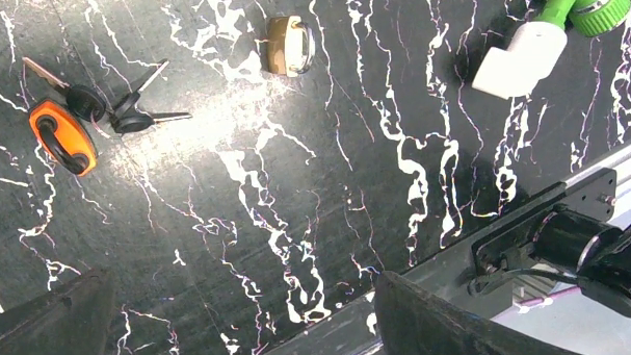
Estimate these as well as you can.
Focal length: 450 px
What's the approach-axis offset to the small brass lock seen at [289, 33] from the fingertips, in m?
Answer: 0.192
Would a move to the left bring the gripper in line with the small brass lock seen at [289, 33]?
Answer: No
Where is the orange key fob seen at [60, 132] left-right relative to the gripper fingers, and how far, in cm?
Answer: left: 10.1
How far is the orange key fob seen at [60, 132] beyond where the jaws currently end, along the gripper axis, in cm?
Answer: 11.4
